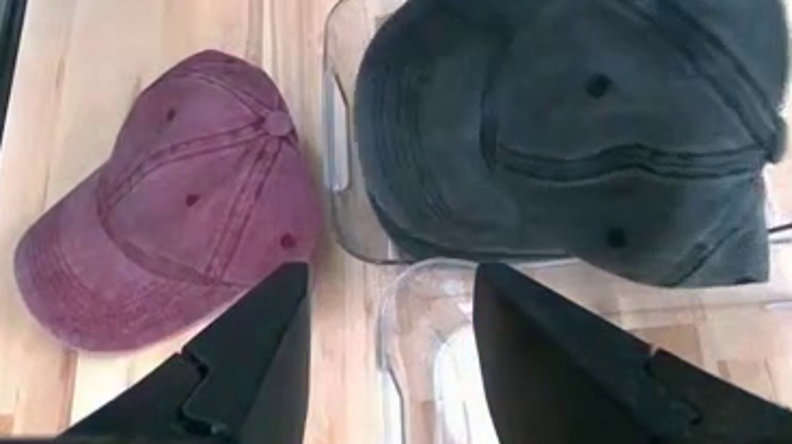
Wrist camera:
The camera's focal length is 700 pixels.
For the fingers to line up with the hat at pixel x=190, y=214, the hand should shift 9.8 centimeters left.
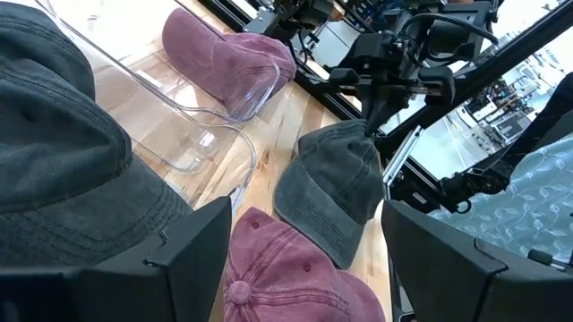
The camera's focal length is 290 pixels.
For the fingers to line up with the maroon hat at pixel x=235, y=63, the hand should shift 8.8 centimeters left.
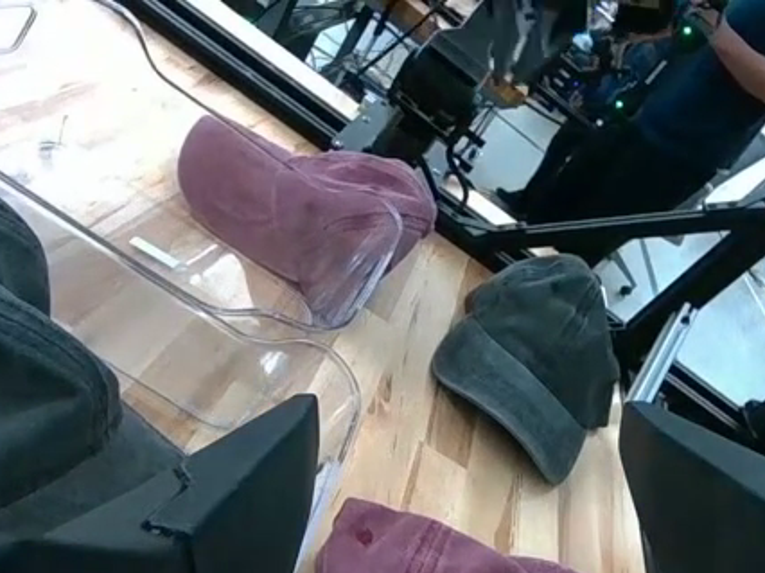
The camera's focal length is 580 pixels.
For the fingers to line up with the maroon hat at pixel x=327, y=214, the hand should shift 9.2 centimeters left.
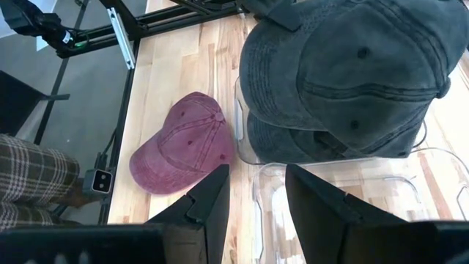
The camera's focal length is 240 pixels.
For the fingers to line up with the hat at pixel x=189, y=147, the hand should shift 9.8 centimeters left.
